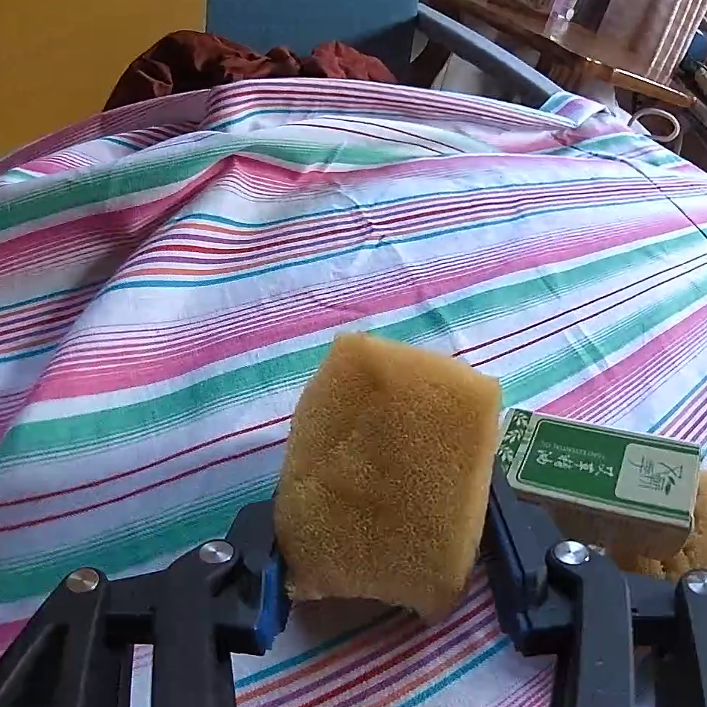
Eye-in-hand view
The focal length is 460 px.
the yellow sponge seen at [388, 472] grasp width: 4 centimetres.
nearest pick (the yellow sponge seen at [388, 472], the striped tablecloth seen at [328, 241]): The yellow sponge.
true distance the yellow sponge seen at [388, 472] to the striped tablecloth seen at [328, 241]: 16 centimetres.
